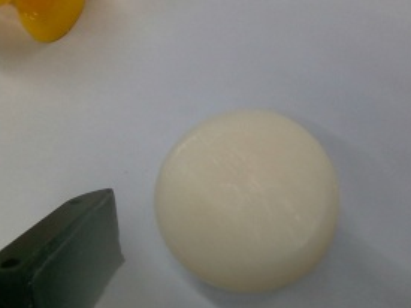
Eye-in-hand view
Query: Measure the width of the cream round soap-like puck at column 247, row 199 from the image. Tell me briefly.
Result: It measures about 6.3 cm.
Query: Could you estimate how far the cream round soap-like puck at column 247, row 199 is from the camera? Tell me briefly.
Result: Its depth is about 10.8 cm.
